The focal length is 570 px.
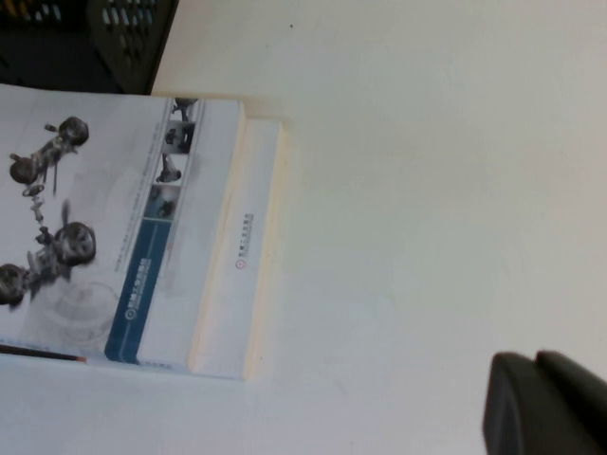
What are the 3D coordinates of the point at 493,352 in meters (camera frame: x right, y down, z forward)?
(0.117, 0.069, 0.353)

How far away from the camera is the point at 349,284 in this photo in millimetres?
379

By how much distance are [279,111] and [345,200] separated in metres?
0.091

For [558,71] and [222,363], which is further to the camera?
[558,71]

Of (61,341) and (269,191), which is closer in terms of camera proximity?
(61,341)

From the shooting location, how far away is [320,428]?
13.59 inches

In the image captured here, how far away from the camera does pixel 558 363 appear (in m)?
0.108

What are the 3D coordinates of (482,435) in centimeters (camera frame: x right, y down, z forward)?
(10.4, 11.3, 33.4)

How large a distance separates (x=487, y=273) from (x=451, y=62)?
16.9 centimetres

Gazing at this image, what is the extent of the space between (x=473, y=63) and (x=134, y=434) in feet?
1.153

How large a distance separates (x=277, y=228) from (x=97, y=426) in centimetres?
16.9

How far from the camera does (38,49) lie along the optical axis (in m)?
0.386

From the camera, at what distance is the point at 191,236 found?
1.245 feet

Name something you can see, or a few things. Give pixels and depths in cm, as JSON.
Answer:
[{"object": "stand", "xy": [115, 28], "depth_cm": 40.0}, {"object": "book", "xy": [115, 238], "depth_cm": 37.7}]

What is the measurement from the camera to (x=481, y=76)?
430 millimetres

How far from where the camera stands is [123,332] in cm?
35.1

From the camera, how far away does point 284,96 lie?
441mm
